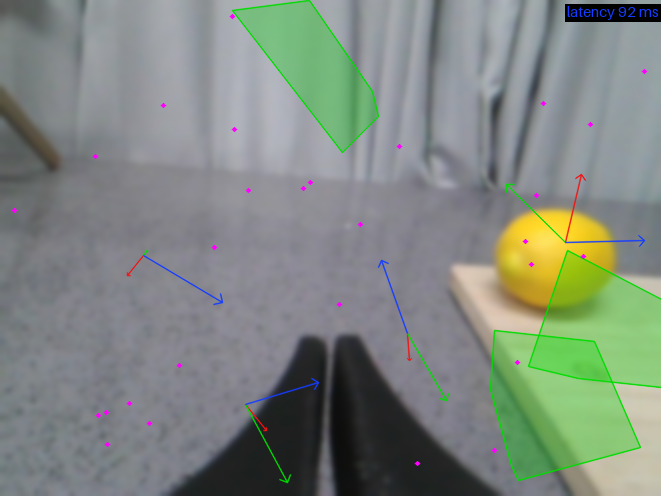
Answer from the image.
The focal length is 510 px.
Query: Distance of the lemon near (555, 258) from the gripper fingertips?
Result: About 9.4 inches
